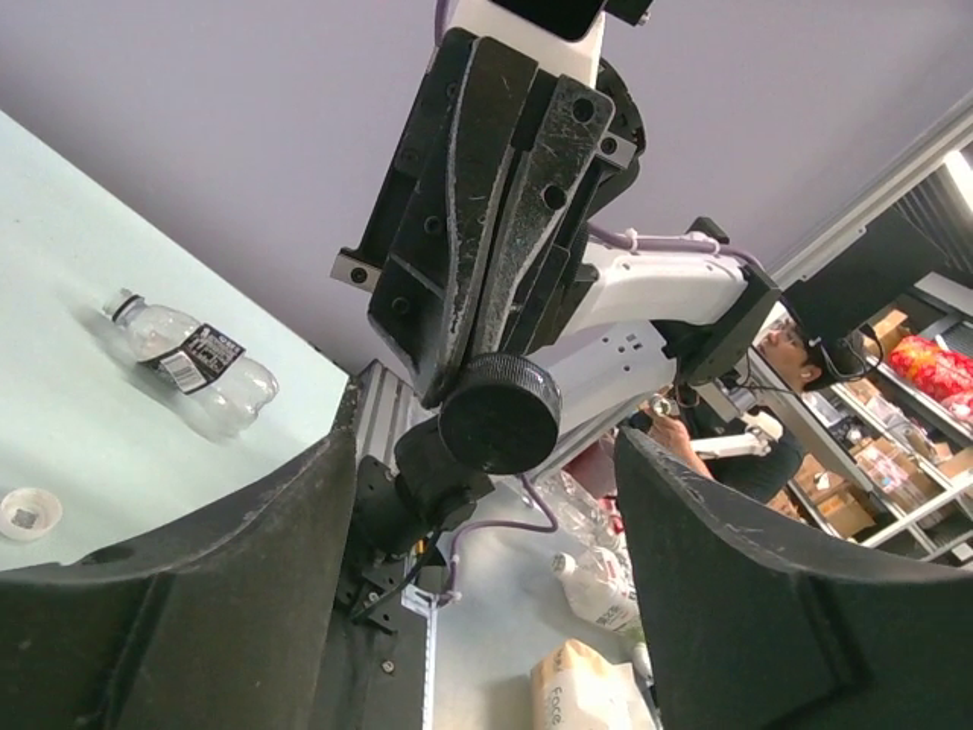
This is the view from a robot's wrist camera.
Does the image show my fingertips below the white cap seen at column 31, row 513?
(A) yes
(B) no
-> B
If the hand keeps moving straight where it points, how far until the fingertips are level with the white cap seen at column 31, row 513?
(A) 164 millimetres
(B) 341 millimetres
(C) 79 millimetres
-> C
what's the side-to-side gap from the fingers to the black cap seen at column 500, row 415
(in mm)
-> right 4 millimetres
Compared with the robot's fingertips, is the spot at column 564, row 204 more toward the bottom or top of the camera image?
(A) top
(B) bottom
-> A
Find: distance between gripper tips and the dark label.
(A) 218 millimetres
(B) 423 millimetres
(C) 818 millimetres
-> B
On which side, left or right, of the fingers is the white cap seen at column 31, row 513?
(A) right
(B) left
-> B
